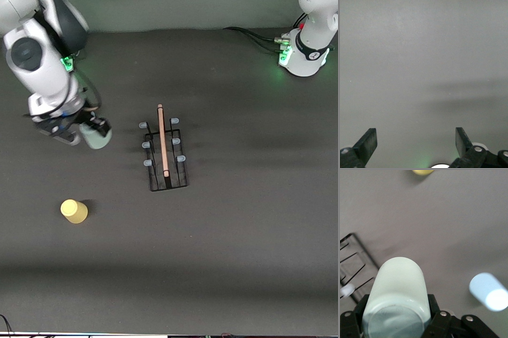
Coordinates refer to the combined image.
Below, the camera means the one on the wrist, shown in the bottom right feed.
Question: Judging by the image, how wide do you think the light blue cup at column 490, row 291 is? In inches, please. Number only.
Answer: 2.8

